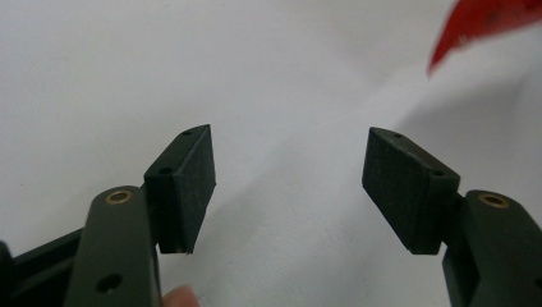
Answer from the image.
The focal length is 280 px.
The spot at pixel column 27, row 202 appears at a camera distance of 4.9 in.
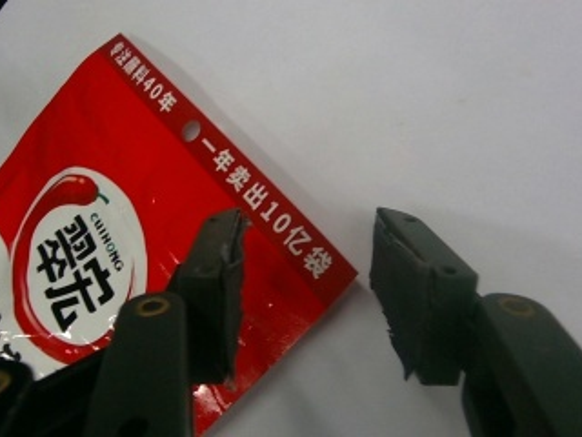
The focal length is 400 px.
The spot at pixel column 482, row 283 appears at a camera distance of 4.1 in.
